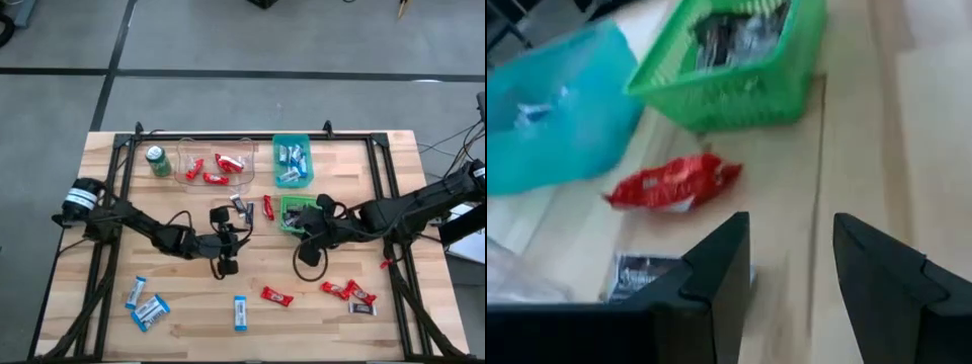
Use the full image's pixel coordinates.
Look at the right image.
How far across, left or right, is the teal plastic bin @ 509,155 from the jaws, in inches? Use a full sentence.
Seen from the wrist camera, the teal plastic bin @ 509,155 is offset from the fingertips by 7.9 inches to the left.
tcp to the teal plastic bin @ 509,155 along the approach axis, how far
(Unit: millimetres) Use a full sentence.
Looking down the gripper's axis, the fingertips are behind the teal plastic bin @ 509,155 by 163 millimetres.
